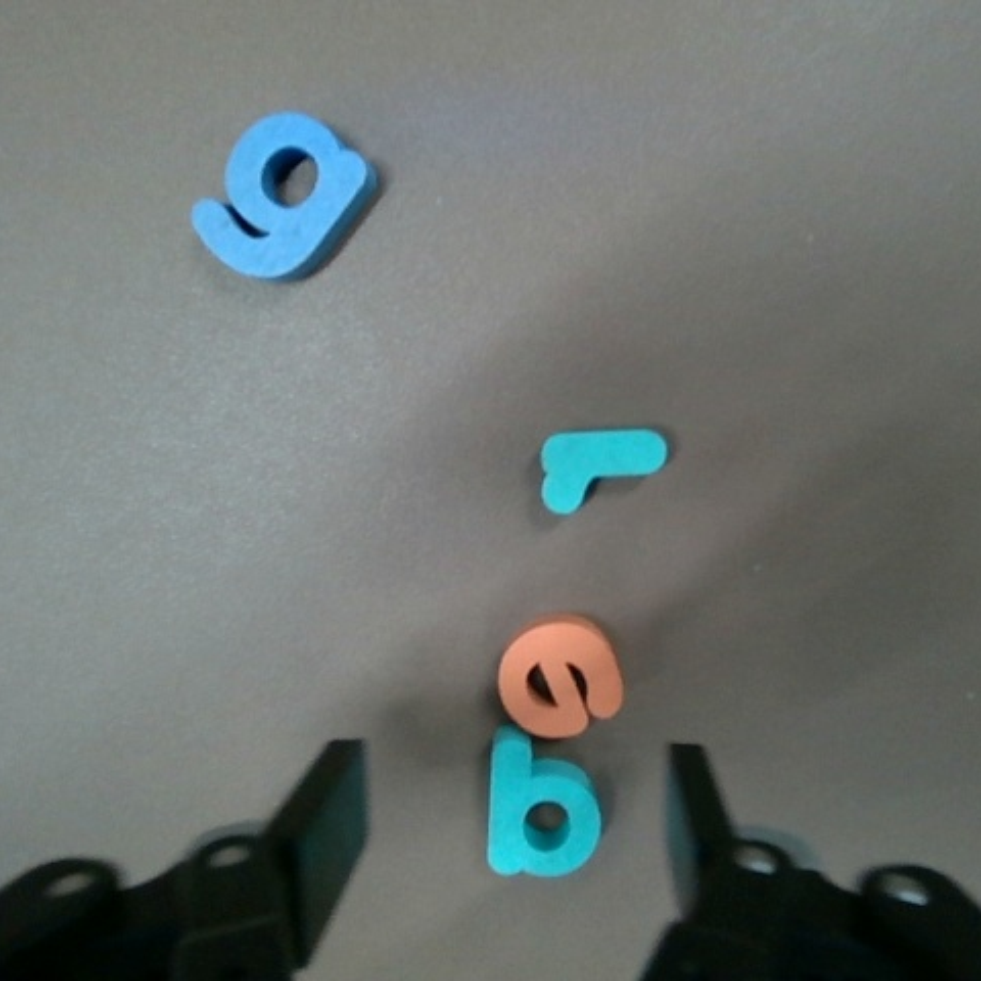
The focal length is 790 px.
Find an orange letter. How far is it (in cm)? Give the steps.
Location: (561, 642)
Opposite edges: (503, 704), (611, 650)
Span in the image = √((611 - 503)² + (704 - 650)²) = 121 px
Physical span ≈ 2.5 cm
Distance = focal length · physical span / span in the image = 790 · 2.5 / 121 = 16.3 cm
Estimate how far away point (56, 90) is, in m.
0.157
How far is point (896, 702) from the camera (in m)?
0.179
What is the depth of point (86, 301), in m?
0.162
